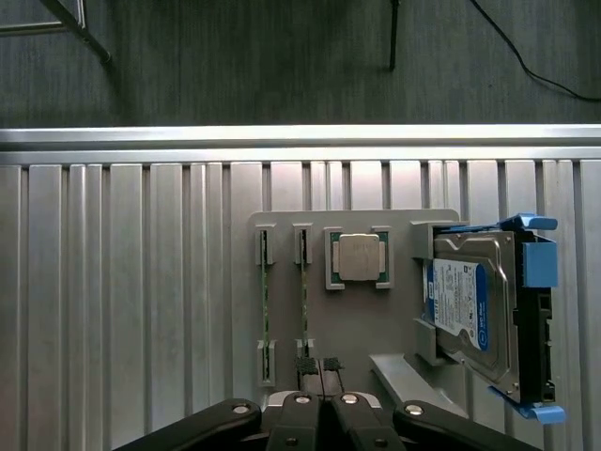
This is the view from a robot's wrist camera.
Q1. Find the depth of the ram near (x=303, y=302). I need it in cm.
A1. Approx. 34.4 cm

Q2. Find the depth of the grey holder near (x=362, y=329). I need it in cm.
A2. Approx. 35.8 cm

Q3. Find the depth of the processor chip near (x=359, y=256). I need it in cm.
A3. Approx. 34.6 cm

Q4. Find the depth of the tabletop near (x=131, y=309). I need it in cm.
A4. Approx. 35.9 cm

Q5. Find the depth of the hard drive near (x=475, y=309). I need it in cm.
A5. Approx. 25.7 cm

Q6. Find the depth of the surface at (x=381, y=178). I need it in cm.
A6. Approx. 37.6 cm

